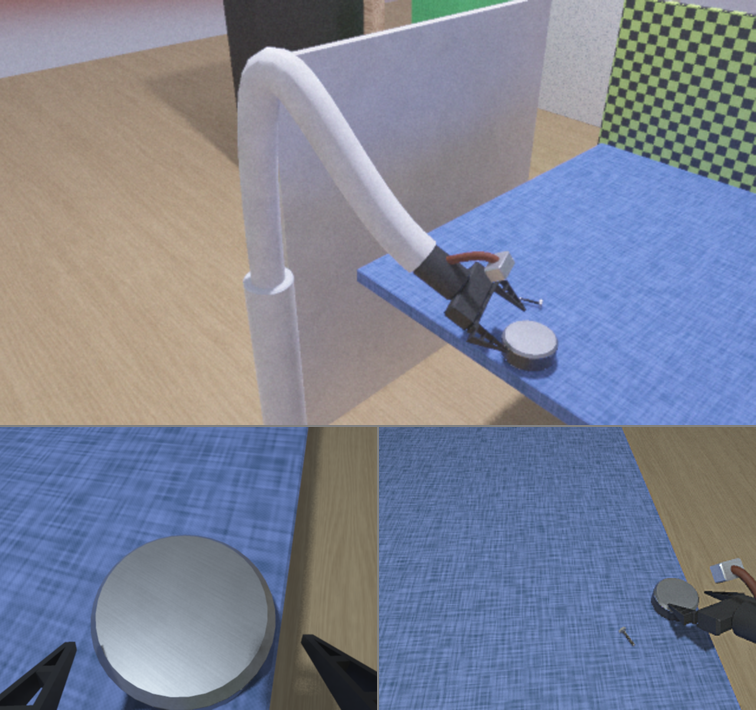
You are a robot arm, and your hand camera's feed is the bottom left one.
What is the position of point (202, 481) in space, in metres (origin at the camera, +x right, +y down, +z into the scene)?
(0.011, -0.070, 0.211)

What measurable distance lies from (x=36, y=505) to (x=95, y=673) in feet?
0.50

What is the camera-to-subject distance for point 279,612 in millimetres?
149

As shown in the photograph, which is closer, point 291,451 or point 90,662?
point 90,662

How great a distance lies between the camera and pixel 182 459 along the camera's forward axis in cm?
22.7

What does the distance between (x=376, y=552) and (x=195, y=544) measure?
1.03 meters

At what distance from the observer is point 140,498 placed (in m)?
0.21

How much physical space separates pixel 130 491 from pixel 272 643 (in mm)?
155

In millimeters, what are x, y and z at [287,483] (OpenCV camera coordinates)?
(74, -64, 202)

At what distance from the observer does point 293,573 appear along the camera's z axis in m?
0.92

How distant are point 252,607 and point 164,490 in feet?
0.43

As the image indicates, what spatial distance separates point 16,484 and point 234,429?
208mm

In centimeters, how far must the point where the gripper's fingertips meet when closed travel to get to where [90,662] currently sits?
7.2

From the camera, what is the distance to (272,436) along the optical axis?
0.23 meters

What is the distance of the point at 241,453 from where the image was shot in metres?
0.23

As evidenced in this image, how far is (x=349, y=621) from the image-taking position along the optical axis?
82.2 centimetres

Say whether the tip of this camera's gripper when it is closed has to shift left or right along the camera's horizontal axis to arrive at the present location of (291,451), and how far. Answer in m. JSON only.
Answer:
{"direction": "right", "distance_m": 0.084}

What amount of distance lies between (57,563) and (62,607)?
0.04 metres

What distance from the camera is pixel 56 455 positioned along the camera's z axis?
0.25 metres

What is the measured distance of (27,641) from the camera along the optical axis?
14.9cm

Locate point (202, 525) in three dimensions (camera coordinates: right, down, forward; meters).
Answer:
(0.010, -0.031, 0.187)
